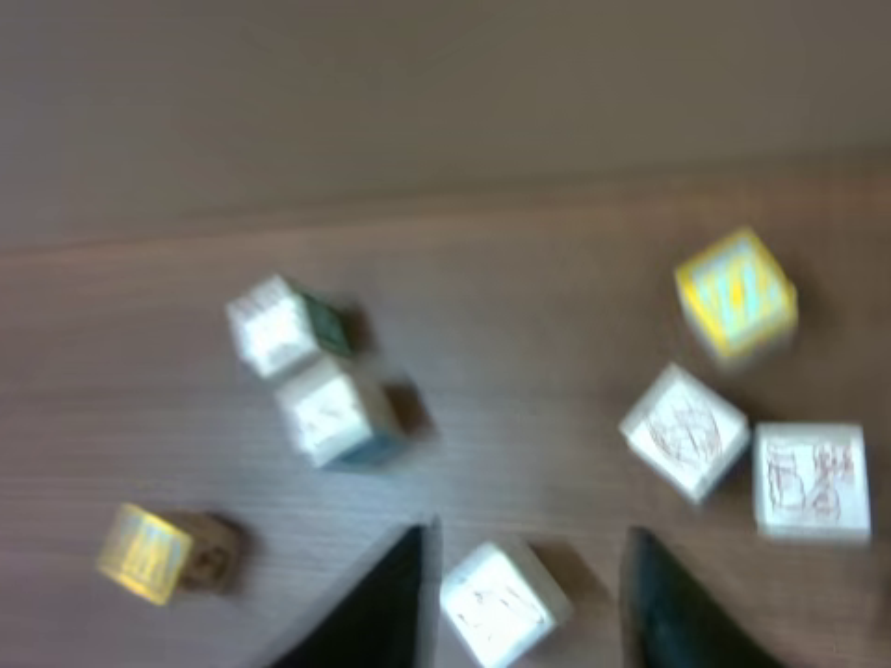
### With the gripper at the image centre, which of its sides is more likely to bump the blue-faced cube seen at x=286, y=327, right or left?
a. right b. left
b

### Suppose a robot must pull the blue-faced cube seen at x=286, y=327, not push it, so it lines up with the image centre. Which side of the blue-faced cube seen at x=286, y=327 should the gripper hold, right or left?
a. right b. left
a

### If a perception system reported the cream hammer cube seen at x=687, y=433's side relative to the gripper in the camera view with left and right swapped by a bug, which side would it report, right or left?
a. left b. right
a

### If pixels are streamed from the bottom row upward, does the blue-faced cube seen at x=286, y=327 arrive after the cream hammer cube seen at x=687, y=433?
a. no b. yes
b

